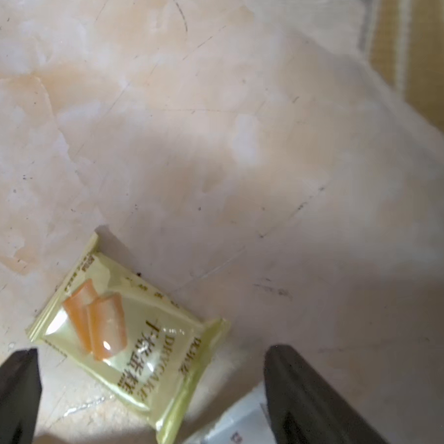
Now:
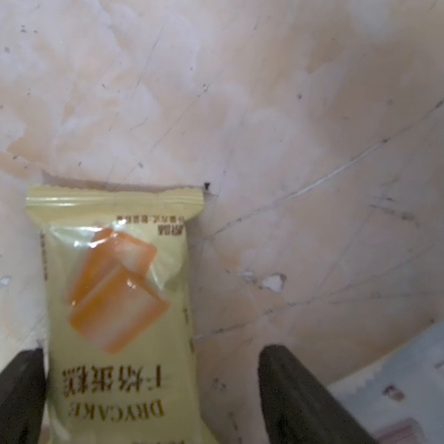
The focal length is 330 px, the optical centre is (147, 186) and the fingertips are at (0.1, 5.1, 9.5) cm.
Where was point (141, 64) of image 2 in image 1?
[95, 194]
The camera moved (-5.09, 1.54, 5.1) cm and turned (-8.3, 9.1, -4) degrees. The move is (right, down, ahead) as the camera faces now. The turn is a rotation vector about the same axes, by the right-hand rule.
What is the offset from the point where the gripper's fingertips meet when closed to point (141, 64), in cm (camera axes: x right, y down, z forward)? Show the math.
Match in image 1: (95, 194)
Lens distortion: small
Corrected for the turn = (95, 194) rotated by (8.3, -9.1, 4) degrees = (40, 140)
Disparity in x = 40 - 141 = -101 px
Pixels from centre = 40 - 147 = -107 px
Depth = (focal length · move right - pixels from centre · move ahead) / disparity = (330 · (-5.09) - (-107) · 5.1) / (-101) = (-1679.7 - (-545.7)) / (-101) = -1134 / (-101) = 11.2 cm
Right of the camera ≈ -0.2 cm
Down from the camera ≈ -3.9 cm
Offset = (right, down, depth) - fingertips = (-0.2, -3.9, 11.2) - (0.1, 5.1, 9.5) = (-0.3, -9.0, 1.7) cm
If I closed now, would that point be between the fingertips? no
